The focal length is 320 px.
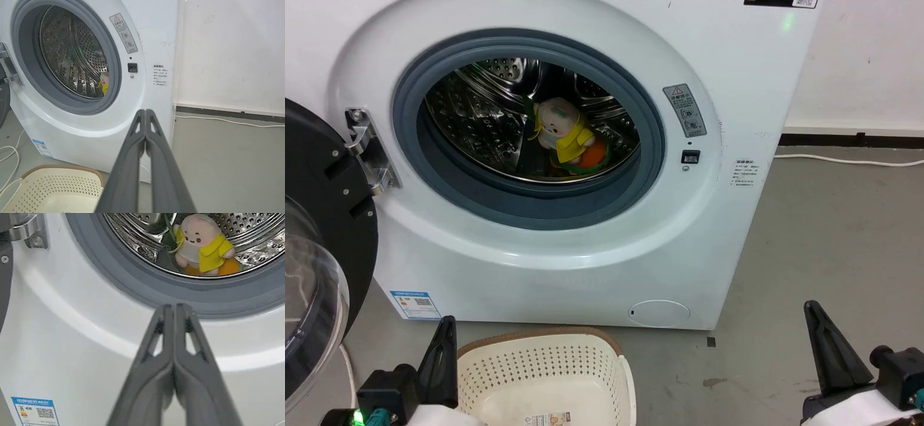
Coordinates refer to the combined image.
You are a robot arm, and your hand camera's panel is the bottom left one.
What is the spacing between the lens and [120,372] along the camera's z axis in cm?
48.0

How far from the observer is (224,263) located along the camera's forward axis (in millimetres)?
561

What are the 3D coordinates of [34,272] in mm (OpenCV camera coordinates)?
(-134, -58, 407)

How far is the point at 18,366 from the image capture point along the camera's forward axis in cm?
49.9

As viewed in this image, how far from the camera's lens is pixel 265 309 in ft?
1.308

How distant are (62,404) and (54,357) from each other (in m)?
0.108

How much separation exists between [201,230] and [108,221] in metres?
0.191

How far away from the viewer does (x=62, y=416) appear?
56.8 centimetres

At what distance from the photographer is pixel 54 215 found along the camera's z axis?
36.5cm

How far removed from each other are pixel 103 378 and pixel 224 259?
292 millimetres

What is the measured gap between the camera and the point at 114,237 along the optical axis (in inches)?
16.98

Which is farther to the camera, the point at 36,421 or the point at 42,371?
the point at 36,421

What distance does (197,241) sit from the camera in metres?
0.567

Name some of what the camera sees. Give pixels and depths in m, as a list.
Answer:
- grey rubber door seal (224,293): 0.426 m

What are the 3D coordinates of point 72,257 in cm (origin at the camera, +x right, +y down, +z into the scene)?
(-8.6, -7.5, 39.5)

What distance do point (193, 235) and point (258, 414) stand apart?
1.067 ft
